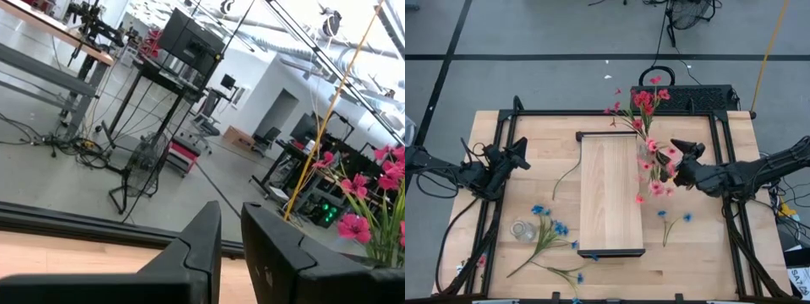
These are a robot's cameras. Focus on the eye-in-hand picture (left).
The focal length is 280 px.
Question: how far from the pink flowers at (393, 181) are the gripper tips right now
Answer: 39.1 cm.

